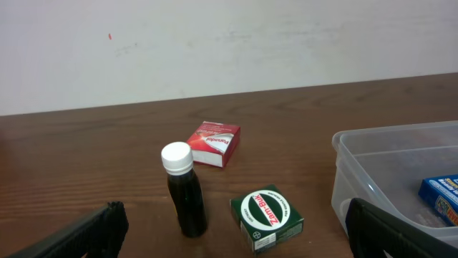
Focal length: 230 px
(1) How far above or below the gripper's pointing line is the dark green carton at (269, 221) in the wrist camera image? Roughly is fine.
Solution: down 0.13 m
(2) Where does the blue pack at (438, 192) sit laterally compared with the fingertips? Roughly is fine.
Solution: right 0.24 m
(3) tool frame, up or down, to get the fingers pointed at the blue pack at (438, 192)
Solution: down
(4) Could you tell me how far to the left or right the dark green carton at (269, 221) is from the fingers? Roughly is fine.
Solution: right 0.04 m
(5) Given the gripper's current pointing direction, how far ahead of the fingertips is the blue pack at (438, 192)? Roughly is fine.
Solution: 0.13 m
